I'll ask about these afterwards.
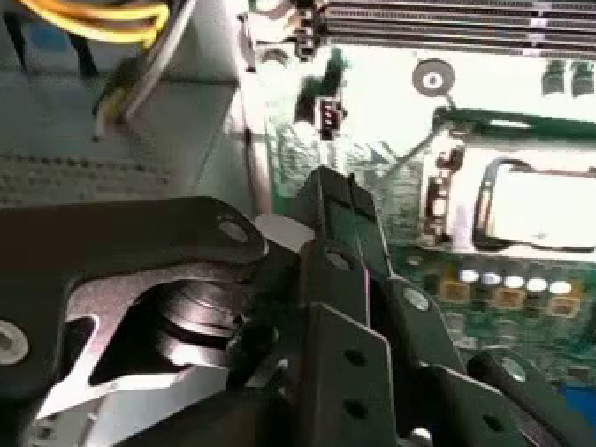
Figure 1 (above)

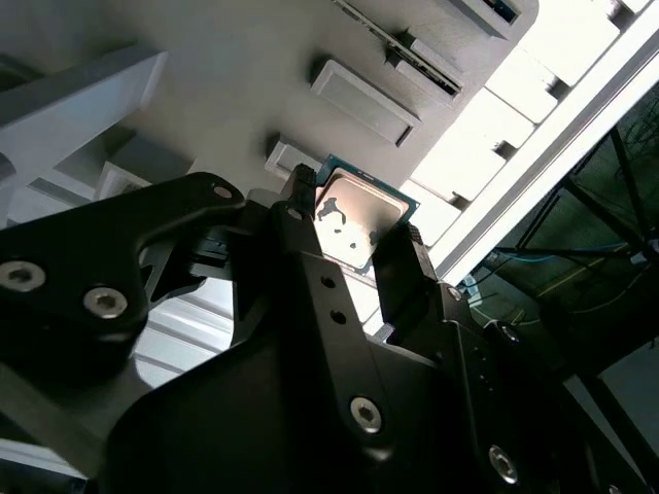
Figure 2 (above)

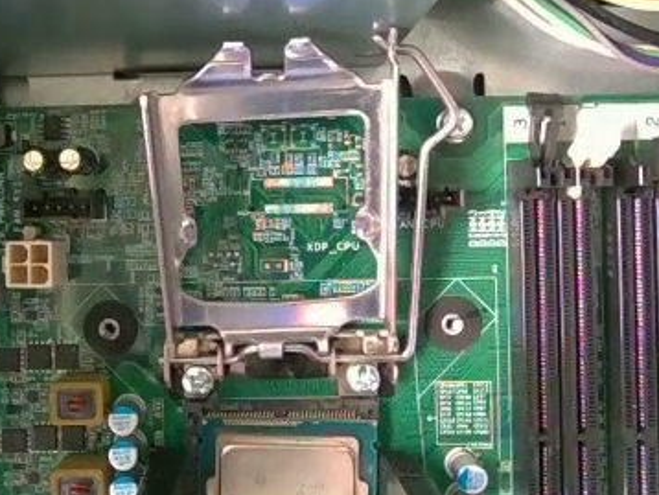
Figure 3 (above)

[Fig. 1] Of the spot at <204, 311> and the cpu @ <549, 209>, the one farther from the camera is the cpu @ <549, 209>.
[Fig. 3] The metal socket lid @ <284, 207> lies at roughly 15.9 centimetres from the camera.
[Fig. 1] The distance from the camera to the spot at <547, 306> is 25.2 centimetres.
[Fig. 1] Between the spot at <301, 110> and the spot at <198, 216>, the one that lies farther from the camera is the spot at <301, 110>.
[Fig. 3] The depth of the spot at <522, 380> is 16.3 centimetres.
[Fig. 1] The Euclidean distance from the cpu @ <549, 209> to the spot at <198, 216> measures 13.3 centimetres.
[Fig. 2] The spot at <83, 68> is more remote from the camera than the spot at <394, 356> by 5.9 centimetres.
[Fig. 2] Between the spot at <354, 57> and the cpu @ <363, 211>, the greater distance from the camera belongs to the spot at <354, 57>.
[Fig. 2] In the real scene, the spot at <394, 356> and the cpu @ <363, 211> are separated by 6.8 centimetres, point to point.
